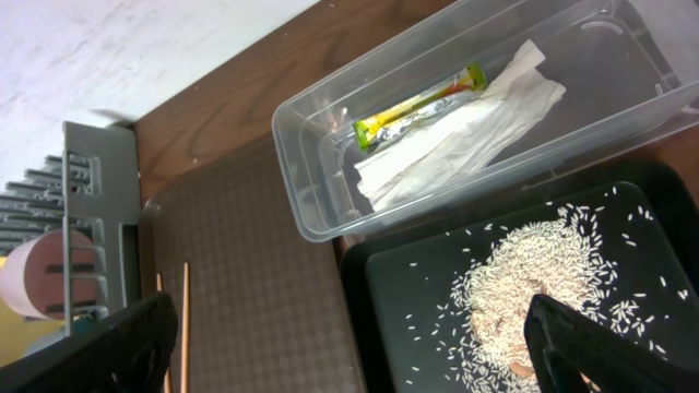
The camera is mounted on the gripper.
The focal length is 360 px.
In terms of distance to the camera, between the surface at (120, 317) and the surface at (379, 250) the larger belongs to the surface at (379, 250).
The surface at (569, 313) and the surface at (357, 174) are three hundred three millimetres apart.
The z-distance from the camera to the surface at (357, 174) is three hundred seventy-nine millimetres.
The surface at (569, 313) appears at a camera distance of eighty-three millimetres.
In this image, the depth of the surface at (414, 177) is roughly three hundred forty-seven millimetres.
